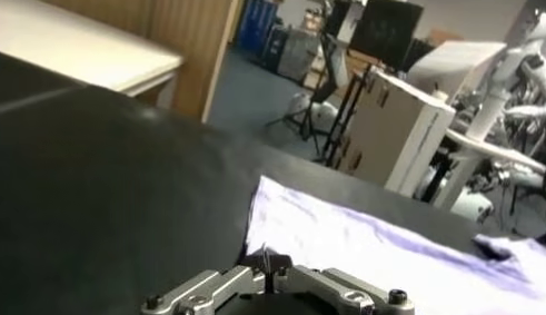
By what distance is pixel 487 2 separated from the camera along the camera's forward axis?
7.135 metres

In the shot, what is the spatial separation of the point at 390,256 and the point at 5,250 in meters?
0.363

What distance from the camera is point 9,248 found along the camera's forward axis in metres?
0.239

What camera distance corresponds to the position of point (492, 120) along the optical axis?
1357 millimetres

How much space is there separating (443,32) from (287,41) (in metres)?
3.110

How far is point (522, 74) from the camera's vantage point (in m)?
2.577

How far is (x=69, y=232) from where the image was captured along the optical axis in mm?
275

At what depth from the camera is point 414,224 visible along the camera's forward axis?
1.711 ft

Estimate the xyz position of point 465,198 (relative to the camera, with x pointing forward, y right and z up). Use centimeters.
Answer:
(281.8, 144.5, -31.2)

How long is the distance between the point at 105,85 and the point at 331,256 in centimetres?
50.8

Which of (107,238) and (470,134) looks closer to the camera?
(107,238)

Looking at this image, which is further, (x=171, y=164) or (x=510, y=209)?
(x=510, y=209)

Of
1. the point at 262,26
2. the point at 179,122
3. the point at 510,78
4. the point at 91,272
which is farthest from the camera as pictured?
the point at 262,26

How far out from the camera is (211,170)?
0.457m

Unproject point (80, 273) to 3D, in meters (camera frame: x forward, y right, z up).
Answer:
(0.243, -0.135, -0.081)

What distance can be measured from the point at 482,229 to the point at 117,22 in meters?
1.316

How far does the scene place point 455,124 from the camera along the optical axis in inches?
59.62

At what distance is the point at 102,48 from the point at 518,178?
7.148ft

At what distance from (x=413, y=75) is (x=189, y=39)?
214.1 cm

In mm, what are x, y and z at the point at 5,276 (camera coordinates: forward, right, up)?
(219, -172, -76)

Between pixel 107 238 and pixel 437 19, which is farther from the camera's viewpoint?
pixel 437 19

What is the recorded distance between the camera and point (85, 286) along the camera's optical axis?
0.769 ft

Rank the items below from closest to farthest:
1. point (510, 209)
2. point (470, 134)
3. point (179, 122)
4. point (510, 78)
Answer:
point (179, 122), point (470, 134), point (510, 78), point (510, 209)
